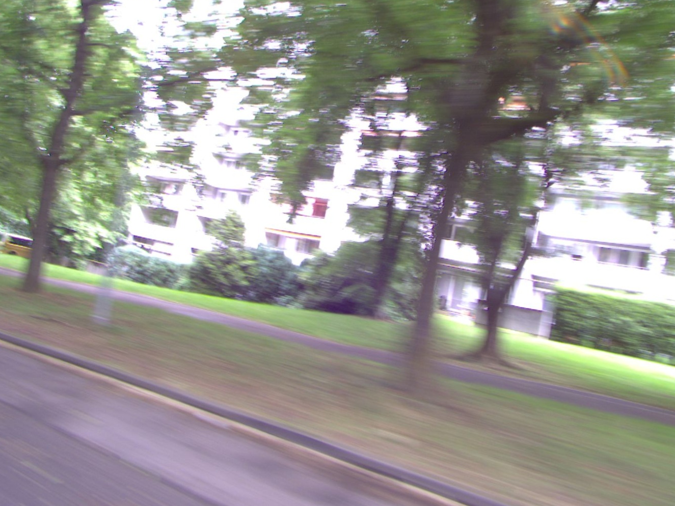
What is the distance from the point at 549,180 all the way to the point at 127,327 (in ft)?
34.7

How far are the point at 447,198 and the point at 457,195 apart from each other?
0.12 meters

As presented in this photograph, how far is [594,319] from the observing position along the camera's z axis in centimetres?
2252

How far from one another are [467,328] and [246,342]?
14813 mm

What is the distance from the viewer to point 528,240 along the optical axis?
564 inches

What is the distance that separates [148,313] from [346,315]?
37.1ft

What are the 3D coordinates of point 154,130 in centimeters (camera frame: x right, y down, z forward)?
(-609, -393, 1680)

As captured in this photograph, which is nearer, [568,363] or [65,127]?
[65,127]

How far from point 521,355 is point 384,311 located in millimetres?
7368

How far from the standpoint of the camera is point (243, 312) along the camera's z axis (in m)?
16.1

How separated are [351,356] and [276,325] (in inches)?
189

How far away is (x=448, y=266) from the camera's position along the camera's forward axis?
6375 mm

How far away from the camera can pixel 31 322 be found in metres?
7.95

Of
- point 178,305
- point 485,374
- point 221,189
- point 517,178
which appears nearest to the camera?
point 485,374

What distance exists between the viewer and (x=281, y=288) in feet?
89.5

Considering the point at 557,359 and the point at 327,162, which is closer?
the point at 557,359

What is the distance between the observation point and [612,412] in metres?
8.19

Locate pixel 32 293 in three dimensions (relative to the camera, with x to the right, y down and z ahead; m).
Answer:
(-6.77, 0.88, 11.10)

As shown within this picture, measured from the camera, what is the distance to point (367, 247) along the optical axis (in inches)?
920

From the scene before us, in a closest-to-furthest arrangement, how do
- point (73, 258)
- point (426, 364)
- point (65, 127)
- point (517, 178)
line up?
point (426, 364)
point (65, 127)
point (517, 178)
point (73, 258)

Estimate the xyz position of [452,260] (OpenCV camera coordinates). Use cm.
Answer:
(146, 10, 643)

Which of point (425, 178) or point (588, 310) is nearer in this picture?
point (425, 178)

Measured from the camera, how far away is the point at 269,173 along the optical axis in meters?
16.3
